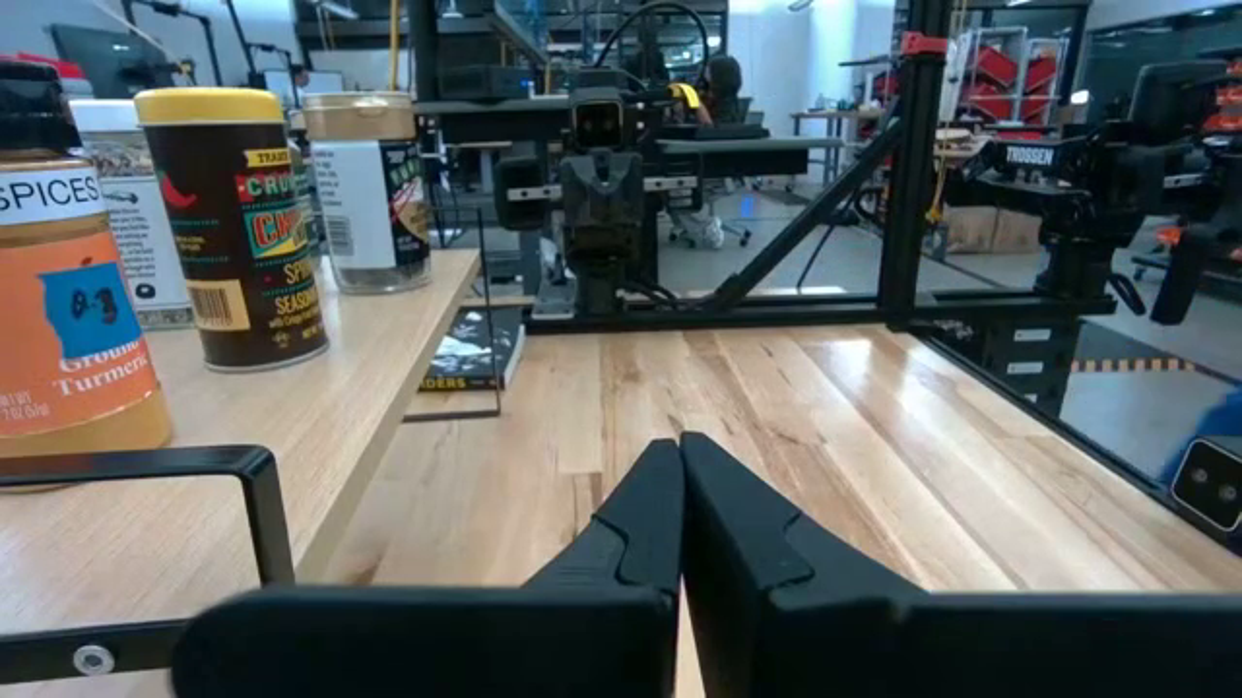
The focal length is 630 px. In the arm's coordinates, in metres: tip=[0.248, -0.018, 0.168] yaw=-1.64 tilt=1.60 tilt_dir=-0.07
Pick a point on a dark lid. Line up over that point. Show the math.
Dark lid: at (35, 123)
Spot straight below the gripper: below the image
Error right in the image ≈ -0.162 m
Error up in the image ≈ 0.074 m
Image right, in the arm's axes = (cos(yaw), sin(yaw)) = (cos(-1.64), sin(-1.64)) = (-0.069, -0.998)
Image up, in the arm's axes = (-sin(yaw), cos(yaw)) = (0.998, -0.069)
Move = error right × image right + error up × image up = -0.162 × (-0.069, -0.998) + 0.074 × (0.998, -0.069) = (0.085, 0.157) m
Goal = tip + move = (0.248, -0.018) + (0.085, 0.157) = (0.333, 0.139) m
Length of the move = √(0.085² + 0.157²) = 0.179 m
Lined up to begin with (within 0.02 m)? 0.179 ≥ 0.02, so no
